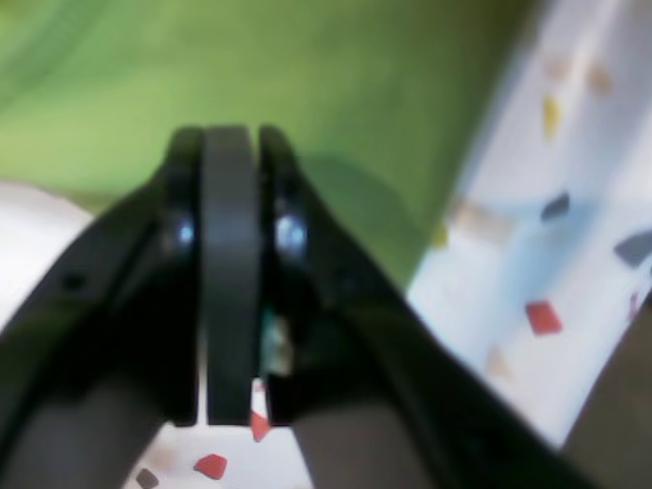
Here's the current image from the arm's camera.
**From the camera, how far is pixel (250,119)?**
17.2 centimeters.

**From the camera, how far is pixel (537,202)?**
17.3 centimeters.

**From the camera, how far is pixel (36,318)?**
7.7 centimeters.

